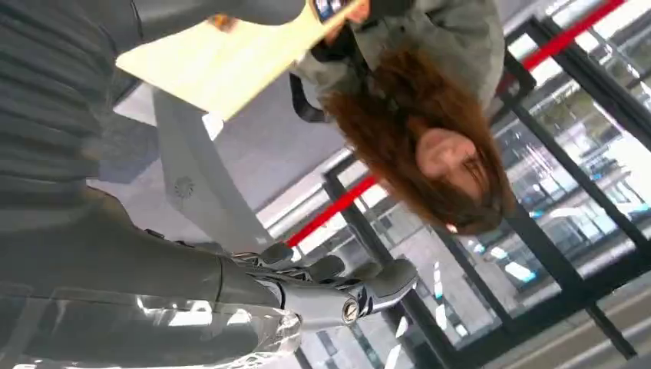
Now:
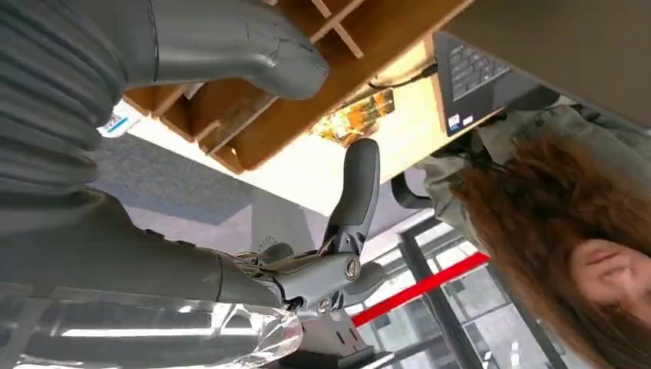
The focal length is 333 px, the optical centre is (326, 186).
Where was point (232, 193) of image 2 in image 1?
[139, 143]
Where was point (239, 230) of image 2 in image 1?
[153, 186]
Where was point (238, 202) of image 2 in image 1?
[147, 154]
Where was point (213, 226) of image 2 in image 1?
[124, 185]
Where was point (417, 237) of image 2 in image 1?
[339, 177]
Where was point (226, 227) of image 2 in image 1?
[139, 184]
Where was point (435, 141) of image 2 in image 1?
[312, 30]
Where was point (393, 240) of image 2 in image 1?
[318, 181]
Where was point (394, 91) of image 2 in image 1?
out of view
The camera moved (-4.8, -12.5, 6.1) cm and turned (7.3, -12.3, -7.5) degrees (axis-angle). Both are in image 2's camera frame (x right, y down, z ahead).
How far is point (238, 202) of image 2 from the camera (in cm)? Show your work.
Same point in image 1: (147, 154)
Lens distortion: small
Corrected for the turn = (147, 154) rotated by (-7.3, 12.3, 7.5) degrees = (234, 181)
Shift in y = 181 - 202 = -21 px
Pixels from centre = 181 - 186 = -5 px
Depth = (focal length * move down - pixels from centre * move ahead) / shift = (333 * (-12.5) - (-5) * 6.1) / (-21) = (-4162.5 - (-30.5)) / (-21) = -4132 / (-21) = 196.8 cm
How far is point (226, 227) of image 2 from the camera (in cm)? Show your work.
Same point in image 1: (139, 184)
Lens distortion: small
Corrected for the turn = (139, 184) rotated by (-7.3, 12.3, 7.5) degrees = (223, 207)
Shift in y = 207 - 227 = -20 px
Pixels from centre = 207 - 186 = 21 px
Depth = (focal length * move down - pixels from centre * move ahead) / shift = (333 * (-12.5) - 21 * 6.1) / (-20) = (-4162.5 - 128.1) / (-20) = -4290.6 / (-20) = 214.5 cm
